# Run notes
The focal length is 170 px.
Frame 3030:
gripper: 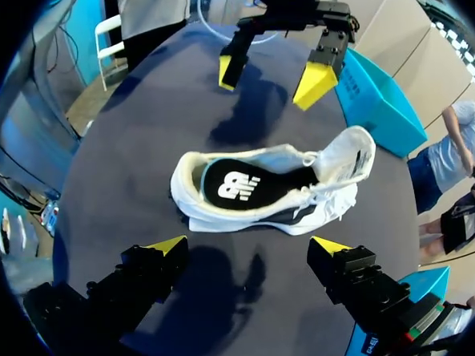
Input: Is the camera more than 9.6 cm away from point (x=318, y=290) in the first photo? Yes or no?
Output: Yes
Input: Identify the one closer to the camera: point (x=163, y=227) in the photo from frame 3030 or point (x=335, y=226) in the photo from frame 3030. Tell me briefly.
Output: Point (x=163, y=227) in the photo from frame 3030 is closer to the camera.
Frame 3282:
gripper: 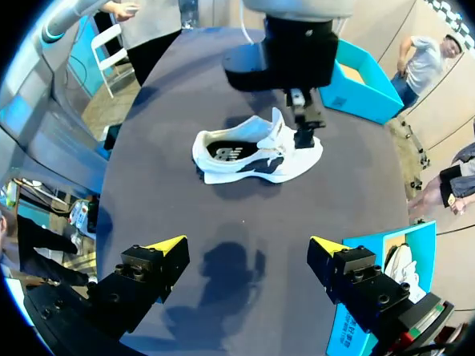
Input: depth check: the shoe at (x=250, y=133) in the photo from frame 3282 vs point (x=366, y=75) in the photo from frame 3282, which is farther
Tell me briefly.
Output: Point (x=366, y=75) in the photo from frame 3282 is the more distant one.
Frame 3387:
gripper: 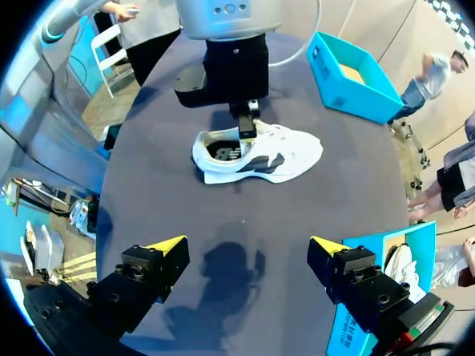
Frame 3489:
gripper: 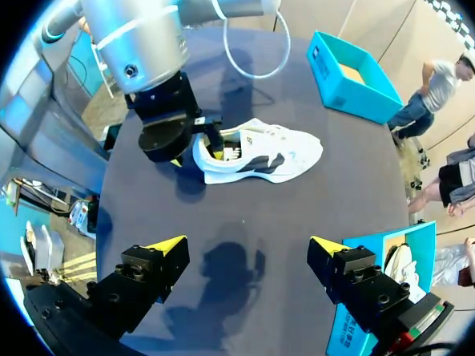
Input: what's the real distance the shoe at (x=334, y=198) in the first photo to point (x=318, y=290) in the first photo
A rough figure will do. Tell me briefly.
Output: roughly 16 cm
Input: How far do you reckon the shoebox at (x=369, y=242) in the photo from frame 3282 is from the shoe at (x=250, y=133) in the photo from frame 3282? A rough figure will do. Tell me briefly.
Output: About 42 cm, straight-line.
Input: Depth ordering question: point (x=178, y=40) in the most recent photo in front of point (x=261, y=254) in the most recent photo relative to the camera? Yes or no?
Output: Yes
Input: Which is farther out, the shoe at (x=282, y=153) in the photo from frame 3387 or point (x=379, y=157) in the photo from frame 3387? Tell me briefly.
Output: I think point (x=379, y=157) in the photo from frame 3387.
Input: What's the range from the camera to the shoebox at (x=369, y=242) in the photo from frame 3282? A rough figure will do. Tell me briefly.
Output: Estimated at 33 cm.
